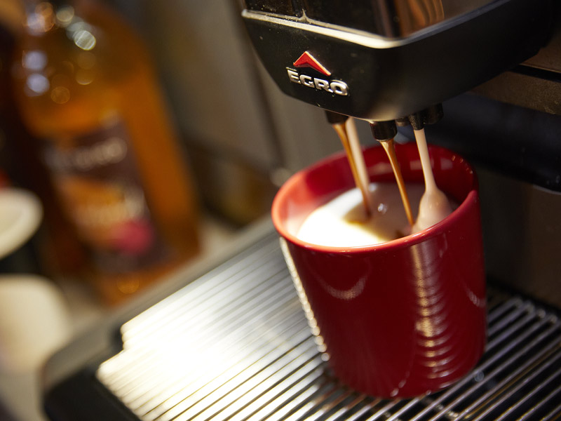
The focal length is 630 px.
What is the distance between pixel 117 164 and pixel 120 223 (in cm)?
7

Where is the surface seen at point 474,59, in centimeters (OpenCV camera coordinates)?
(7, -6, 23)

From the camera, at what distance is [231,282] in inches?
17.1

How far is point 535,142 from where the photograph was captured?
32 cm

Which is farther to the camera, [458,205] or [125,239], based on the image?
[125,239]

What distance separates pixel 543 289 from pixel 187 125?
20.9 inches

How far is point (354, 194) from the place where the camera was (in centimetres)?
35

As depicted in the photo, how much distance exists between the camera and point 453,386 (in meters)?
0.31

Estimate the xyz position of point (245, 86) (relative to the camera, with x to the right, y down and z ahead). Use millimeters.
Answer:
(-34, -123, 620)

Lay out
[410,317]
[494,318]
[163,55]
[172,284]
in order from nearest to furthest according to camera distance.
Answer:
[410,317] → [494,318] → [172,284] → [163,55]

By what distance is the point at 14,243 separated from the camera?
57cm

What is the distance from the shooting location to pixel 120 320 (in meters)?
0.43

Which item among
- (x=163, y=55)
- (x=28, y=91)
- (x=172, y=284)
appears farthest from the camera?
(x=163, y=55)

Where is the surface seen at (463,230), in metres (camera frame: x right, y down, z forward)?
(0.08, 0.01, 0.28)

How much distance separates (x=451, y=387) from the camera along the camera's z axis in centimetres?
31

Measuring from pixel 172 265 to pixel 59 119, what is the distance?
0.66ft

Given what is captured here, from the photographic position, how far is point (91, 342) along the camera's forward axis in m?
0.41

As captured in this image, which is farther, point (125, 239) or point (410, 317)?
point (125, 239)

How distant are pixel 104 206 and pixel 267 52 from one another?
1.33 ft

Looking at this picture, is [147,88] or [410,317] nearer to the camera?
[410,317]

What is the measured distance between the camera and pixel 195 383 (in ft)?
1.17

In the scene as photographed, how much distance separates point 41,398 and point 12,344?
8.2 inches

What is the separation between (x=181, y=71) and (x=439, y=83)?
53 cm
